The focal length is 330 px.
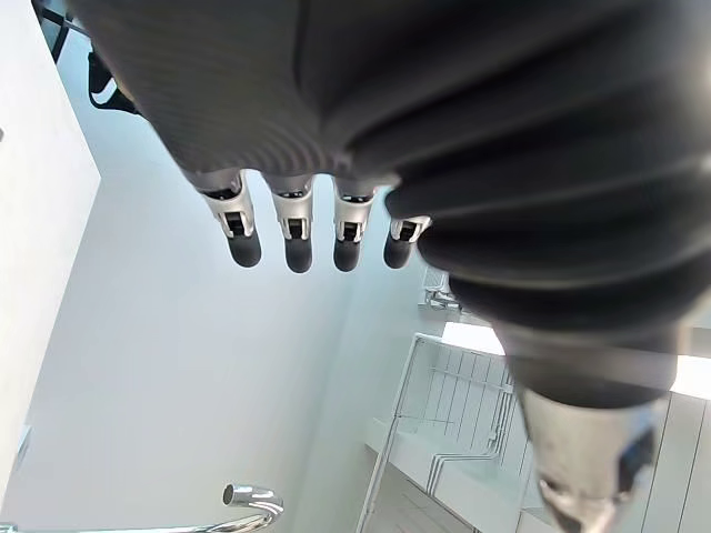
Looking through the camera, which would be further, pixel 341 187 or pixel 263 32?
pixel 341 187

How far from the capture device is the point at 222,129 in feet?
0.239

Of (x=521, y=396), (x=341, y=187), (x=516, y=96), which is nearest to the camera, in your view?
(x=516, y=96)

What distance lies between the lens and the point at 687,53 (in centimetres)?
4.9

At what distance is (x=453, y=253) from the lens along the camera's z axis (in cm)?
7.9

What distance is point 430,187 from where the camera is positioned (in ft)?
0.222

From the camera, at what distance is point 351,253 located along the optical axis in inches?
7.73

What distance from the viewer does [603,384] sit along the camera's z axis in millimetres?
85

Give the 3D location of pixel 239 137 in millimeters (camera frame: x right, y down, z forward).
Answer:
(-28, -30, 74)

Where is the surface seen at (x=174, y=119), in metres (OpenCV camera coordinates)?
(-0.042, -0.034, 0.073)

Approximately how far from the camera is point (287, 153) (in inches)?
3.00

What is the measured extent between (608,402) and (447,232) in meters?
0.064

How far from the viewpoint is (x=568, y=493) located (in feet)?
0.410

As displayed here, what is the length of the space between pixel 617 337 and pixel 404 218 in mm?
51

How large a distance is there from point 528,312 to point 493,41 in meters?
0.051

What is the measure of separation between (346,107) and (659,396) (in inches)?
3.94

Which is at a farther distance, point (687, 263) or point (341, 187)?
point (341, 187)

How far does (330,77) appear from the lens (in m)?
0.058

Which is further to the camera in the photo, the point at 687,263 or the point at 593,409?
the point at 593,409

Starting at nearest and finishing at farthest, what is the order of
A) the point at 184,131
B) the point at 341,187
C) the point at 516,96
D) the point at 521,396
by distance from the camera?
the point at 516,96 < the point at 184,131 < the point at 521,396 < the point at 341,187

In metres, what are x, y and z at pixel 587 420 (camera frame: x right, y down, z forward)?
(0.065, 0.043, 0.099)

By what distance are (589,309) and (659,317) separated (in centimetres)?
1.1

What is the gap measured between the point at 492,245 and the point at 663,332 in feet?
0.127
